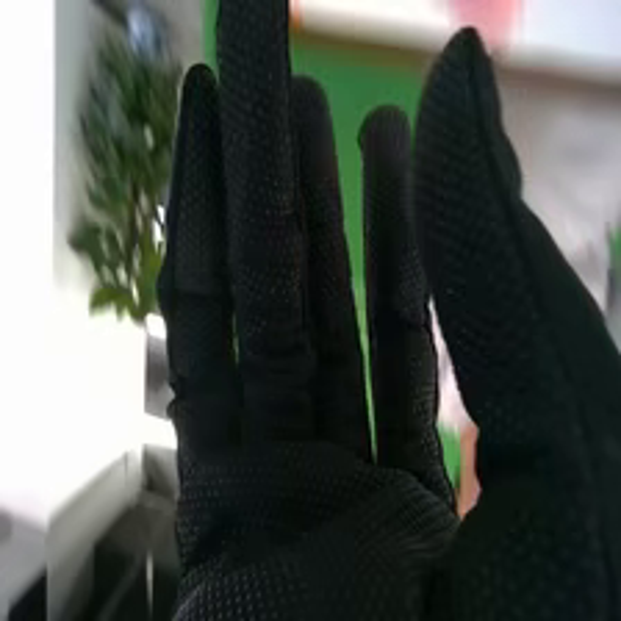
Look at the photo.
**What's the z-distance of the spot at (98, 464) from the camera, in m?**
Around 2.425 metres.

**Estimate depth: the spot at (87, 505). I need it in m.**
2.356 metres, roughly.

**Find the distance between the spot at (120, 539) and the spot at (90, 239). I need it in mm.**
I get 1338 millimetres.

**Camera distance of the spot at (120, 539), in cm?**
About 247.7 centimetres from the camera.

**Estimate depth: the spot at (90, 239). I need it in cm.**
222.4 centimetres, roughly.

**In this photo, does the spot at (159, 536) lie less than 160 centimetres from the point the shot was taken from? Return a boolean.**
False

